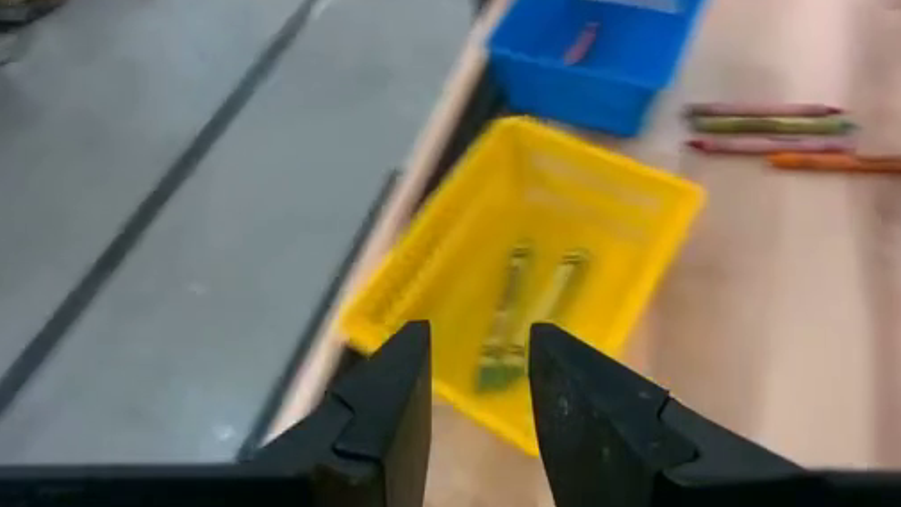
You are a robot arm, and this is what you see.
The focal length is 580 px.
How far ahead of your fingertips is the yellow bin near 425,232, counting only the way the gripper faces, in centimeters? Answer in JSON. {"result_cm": 18.0}
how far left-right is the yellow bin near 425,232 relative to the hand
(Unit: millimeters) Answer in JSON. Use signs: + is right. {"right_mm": -13}
